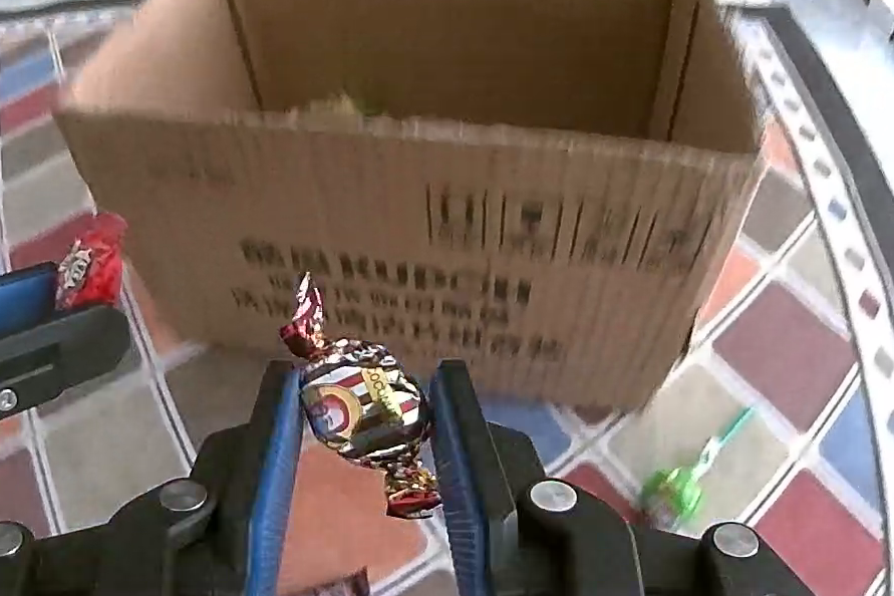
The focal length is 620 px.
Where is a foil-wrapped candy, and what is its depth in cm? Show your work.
Position in the image: (364, 406)
Edges: (319, 440), (400, 364)
Apparent size = sqrt((400 - 319)^2 + (440 - 364)^2) = 111 px
Physical size ≈ 2.0 cm
Depth = focal length * physical size / apparent size = 620 * 2.0 / 111 = 11.2 cm
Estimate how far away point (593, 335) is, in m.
0.202
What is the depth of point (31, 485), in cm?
25.0
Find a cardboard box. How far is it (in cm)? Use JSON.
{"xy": [537, 212], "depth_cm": 16.6}
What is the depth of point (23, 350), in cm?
11.2
